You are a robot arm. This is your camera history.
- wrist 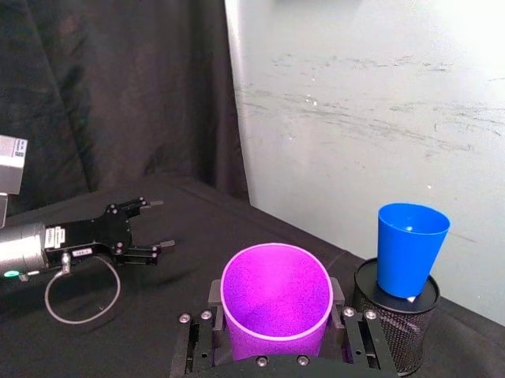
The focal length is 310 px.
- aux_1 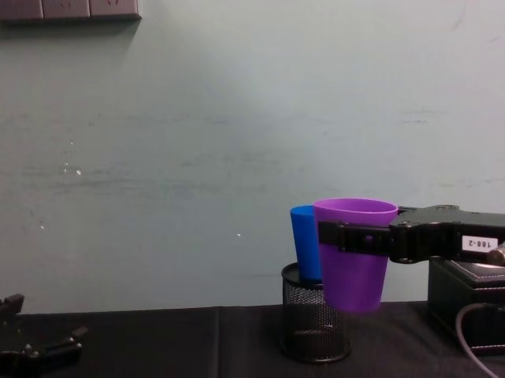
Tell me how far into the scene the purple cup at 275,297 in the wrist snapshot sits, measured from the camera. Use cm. 17.1
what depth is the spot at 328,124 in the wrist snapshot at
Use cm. 80.9
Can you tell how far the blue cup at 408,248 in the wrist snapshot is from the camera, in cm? 27.9
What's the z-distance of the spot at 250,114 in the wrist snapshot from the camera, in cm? 103.3
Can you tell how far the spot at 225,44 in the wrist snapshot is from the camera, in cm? 91.3
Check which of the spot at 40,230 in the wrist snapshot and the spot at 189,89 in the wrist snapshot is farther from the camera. spot at 189,89 in the wrist snapshot
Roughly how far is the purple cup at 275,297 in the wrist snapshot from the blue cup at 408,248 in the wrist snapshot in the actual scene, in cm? 16.8
